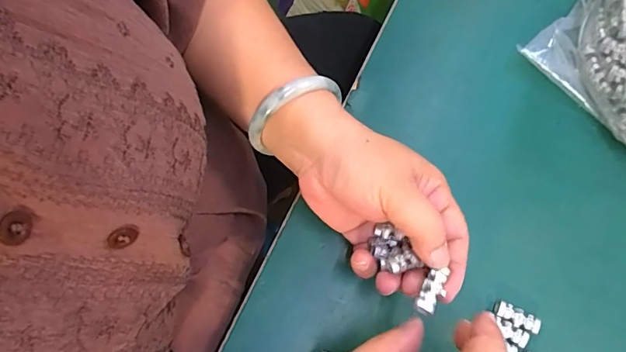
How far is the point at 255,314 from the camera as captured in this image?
299mm

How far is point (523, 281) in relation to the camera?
0.306 meters

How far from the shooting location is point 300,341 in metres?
0.293

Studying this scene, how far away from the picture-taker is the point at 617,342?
29.9cm

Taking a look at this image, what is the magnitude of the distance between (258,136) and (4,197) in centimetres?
15.1

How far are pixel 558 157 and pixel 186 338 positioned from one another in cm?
29.9

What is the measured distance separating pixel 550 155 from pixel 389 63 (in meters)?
0.141

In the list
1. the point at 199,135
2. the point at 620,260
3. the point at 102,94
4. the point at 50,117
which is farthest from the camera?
the point at 620,260

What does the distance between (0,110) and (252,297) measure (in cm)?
19.9

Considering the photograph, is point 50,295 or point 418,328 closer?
point 50,295

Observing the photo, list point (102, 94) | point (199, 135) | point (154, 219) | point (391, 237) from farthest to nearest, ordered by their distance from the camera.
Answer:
point (391, 237) > point (199, 135) > point (154, 219) > point (102, 94)

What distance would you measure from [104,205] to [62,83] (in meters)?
0.050

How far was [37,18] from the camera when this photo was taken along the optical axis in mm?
162

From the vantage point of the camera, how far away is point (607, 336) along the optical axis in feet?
0.980

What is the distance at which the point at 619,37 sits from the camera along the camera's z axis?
312 millimetres

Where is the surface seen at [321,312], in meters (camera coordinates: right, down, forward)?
(0.006, 0.093, 0.300)

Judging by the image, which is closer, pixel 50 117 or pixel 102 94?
pixel 50 117

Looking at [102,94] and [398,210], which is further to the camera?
[398,210]

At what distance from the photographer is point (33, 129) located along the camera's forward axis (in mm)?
153

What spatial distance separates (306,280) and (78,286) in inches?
6.06

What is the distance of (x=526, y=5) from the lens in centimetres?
36.6

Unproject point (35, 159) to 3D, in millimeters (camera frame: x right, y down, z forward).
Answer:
(-97, -6, 153)

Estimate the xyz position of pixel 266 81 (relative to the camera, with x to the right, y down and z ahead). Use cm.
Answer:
(-2.9, -6.0, 28.0)
